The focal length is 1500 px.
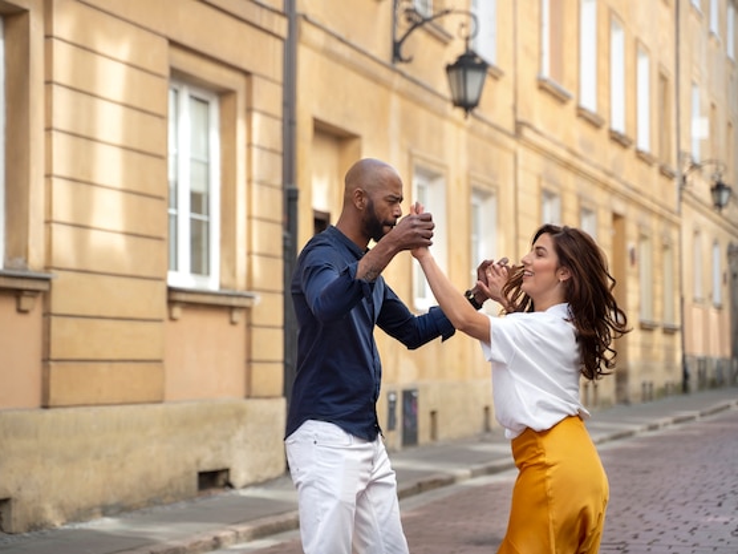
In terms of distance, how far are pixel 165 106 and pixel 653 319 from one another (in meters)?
21.0

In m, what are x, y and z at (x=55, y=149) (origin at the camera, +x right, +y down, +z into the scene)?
(-2.08, -0.84, 9.91)

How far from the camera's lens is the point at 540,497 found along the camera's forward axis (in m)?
4.08

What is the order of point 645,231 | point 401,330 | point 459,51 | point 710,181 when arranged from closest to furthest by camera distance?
point 401,330, point 459,51, point 645,231, point 710,181

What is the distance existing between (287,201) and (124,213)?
2923 mm

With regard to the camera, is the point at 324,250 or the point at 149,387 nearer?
the point at 324,250

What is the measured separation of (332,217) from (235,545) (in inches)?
248

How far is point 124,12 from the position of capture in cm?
1085

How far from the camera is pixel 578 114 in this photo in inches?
992

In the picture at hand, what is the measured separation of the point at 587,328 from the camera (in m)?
4.24

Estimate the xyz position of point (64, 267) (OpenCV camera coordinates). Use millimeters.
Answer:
(-2034, -62, 9976)

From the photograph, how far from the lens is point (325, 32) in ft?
47.4

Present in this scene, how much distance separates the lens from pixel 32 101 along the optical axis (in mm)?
9780

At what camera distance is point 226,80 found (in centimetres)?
1248

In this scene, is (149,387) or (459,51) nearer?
(149,387)

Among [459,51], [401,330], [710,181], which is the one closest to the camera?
[401,330]

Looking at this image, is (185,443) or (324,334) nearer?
(324,334)

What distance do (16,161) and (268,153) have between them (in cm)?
361

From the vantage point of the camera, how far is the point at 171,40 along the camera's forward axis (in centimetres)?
1154

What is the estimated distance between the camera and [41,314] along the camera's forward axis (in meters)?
9.81

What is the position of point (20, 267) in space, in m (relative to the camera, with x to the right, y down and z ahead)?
(-2.27, -0.06, 9.72)

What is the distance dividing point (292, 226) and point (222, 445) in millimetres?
2491

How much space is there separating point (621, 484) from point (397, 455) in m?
3.05
